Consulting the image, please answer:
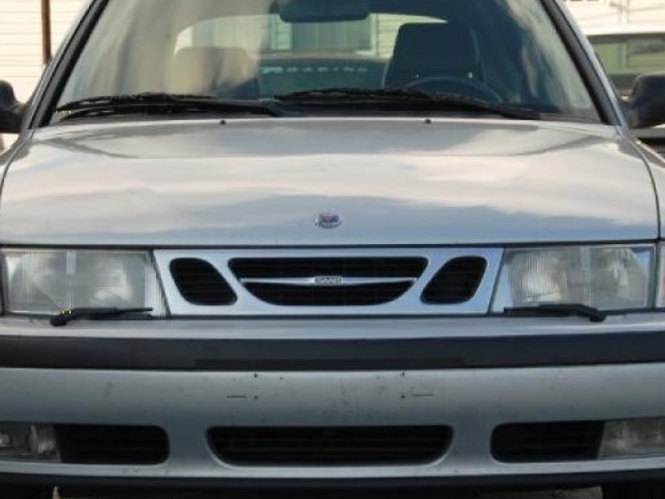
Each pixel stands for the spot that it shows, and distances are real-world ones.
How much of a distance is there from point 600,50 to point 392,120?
1032 cm

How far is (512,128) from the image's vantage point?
18.2 ft

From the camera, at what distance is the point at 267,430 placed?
15.1ft

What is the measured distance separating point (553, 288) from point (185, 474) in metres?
0.93

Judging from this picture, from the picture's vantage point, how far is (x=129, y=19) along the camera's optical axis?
244 inches

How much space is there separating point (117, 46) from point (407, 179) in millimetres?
1501

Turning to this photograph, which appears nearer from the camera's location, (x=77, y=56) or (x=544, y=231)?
(x=544, y=231)

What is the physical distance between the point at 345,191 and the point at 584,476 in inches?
33.4

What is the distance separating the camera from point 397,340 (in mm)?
4533

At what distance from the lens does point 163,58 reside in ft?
19.8

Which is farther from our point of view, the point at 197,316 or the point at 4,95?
the point at 4,95

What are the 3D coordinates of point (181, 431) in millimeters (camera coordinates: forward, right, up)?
(4597, -333, -403)

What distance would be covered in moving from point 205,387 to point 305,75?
5.39ft

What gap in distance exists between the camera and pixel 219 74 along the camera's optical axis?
5.92m

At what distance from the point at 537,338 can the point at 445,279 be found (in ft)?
0.83

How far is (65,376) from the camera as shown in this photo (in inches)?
182

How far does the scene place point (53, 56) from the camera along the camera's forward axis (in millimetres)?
6116

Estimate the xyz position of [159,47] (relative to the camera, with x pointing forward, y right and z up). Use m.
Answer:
(6.08, -0.51, 0.59)

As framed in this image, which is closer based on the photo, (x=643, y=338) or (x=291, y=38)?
(x=643, y=338)

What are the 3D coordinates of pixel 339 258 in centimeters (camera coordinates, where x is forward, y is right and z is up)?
(464, 1, -2)

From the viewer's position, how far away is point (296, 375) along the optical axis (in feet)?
14.8
